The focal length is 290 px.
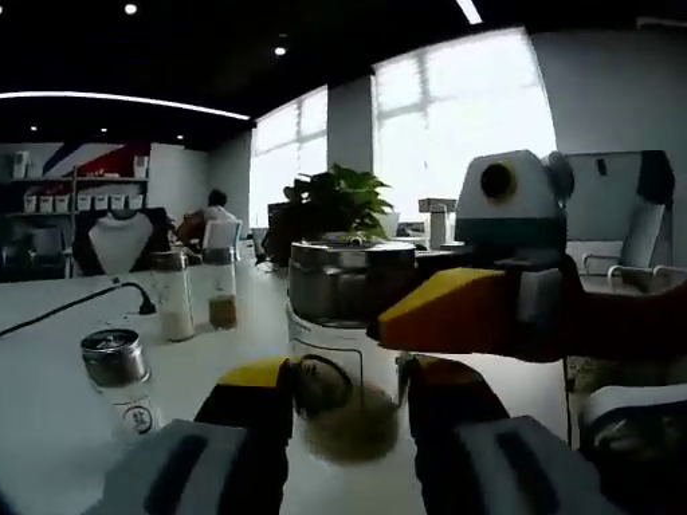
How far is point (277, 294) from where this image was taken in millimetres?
627

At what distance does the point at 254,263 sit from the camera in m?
1.188

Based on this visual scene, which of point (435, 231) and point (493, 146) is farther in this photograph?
point (493, 146)

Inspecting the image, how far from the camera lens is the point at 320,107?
316.3 centimetres

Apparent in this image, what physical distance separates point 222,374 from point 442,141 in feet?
8.143

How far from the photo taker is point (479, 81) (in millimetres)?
1897

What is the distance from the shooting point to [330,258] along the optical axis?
8.5 centimetres

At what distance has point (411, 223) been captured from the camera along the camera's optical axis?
6.256ft

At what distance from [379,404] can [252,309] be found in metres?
0.454

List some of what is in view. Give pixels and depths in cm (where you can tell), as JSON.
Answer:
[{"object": "seasoning bottle", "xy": [340, 317], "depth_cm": 8.6}, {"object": "potted plant", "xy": [337, 203], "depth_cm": 92.4}, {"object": "white table", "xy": [23, 397]}, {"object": "small steel-lidded jar", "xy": [114, 364]}, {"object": "black cable", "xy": [36, 319]}]

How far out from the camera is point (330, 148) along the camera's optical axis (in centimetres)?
302.0

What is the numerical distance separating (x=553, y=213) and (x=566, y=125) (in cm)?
228.8

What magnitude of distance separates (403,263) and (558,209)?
0.125m

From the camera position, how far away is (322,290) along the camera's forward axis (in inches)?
3.41

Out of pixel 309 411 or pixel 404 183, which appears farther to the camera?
pixel 404 183

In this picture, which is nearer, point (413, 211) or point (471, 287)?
point (471, 287)

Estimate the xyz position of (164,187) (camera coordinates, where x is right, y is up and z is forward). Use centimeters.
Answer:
(-322.1, 118.7, 420.2)

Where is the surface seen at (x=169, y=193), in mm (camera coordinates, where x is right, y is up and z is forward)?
(-3135, 1077, 4287)
